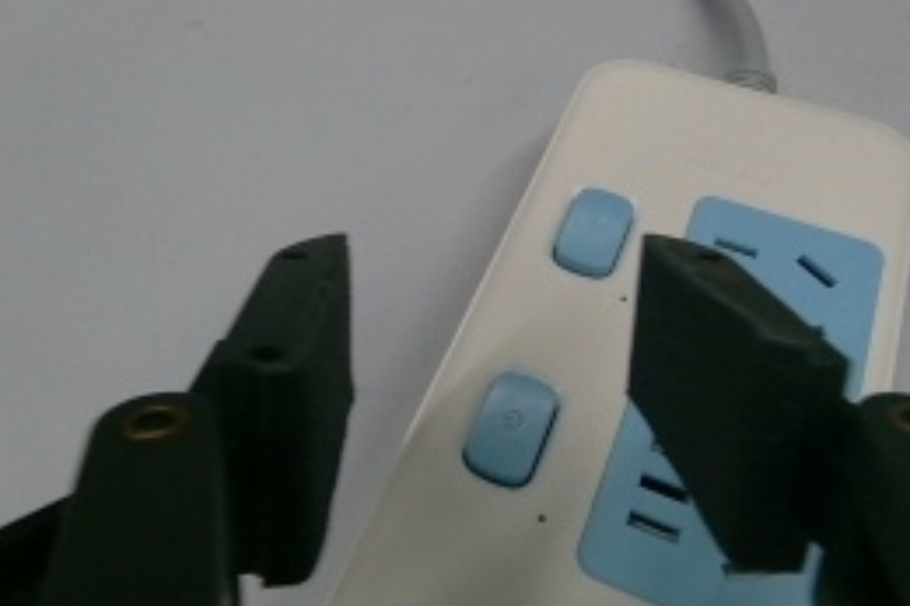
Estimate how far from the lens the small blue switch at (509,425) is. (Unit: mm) Somewhere near 124 millimeters.
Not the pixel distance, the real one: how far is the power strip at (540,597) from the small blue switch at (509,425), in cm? Roughly 2.7 centimeters.
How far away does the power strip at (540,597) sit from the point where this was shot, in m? I'd say 0.109 meters.
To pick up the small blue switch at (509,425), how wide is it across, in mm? 12 millimeters
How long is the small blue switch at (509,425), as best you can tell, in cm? It measures roughly 1.9 centimeters.
